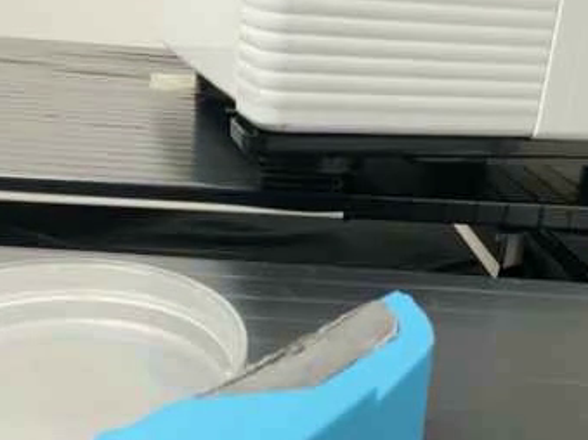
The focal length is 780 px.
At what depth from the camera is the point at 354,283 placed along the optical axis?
286 millimetres

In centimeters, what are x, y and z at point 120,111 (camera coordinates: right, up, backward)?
(-12.6, 7.9, -56.8)

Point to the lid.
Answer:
(33, 349)

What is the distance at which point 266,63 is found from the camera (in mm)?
304

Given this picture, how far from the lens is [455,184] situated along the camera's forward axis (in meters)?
0.425

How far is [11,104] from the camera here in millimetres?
562

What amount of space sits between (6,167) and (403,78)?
21.9 cm

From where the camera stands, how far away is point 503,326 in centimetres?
25.9

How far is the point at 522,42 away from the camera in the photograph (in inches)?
12.63

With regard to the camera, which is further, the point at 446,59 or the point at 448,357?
the point at 446,59

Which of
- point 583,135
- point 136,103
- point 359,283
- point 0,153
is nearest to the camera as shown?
point 359,283

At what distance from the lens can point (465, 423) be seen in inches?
8.04

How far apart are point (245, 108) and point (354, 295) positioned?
0.313 ft

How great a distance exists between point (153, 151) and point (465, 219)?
7.32 inches

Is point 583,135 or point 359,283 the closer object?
point 359,283

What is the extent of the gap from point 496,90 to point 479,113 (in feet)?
0.038

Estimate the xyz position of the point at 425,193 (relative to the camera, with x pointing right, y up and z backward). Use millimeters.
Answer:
(69, 14, -409)

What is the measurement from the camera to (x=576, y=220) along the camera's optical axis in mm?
399
